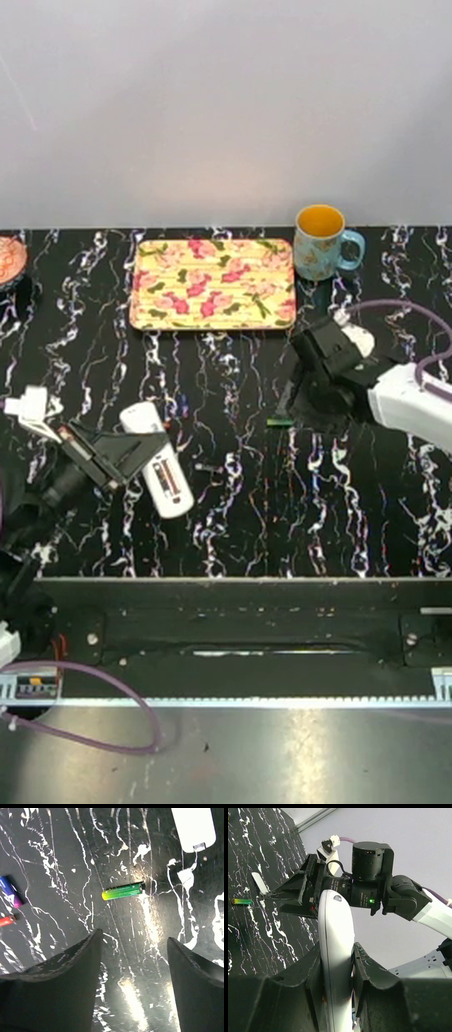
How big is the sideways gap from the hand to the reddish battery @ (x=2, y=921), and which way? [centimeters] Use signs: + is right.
-19.3
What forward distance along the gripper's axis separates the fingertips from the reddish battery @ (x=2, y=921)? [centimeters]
9.1
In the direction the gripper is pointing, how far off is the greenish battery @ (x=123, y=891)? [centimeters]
6.3
